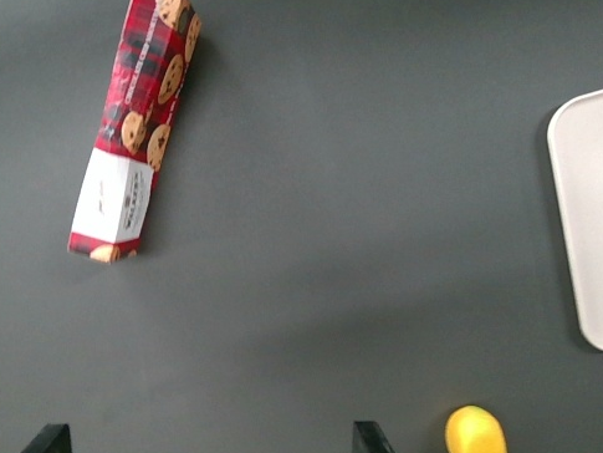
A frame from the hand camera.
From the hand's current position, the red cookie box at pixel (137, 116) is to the left.
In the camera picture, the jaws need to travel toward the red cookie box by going up.
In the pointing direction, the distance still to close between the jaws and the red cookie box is twenty-seven centimetres.
